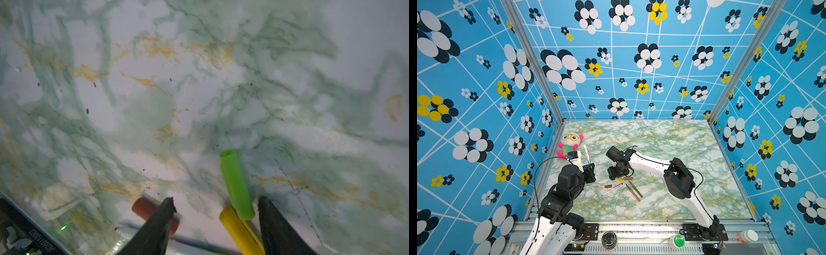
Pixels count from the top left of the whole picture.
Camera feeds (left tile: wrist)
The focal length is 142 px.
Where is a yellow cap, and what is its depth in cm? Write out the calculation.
Position in the image: (239, 232)
Endpoints: (232, 239), (250, 228)
Size in pixels = sqrt((250 - 232)^2 + (239 - 228)^2) = 21 px
Physical size: about 1.4 cm
Distance = focal length * physical size / size in pixels = 142 * 1.4 / 21 = 9.5 cm
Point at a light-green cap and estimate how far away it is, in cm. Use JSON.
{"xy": [235, 185], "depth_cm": 8.9}
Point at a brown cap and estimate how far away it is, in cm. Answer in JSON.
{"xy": [145, 209], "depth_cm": 12.0}
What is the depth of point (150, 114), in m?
0.104
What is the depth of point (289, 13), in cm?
6.8
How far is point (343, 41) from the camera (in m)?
0.065
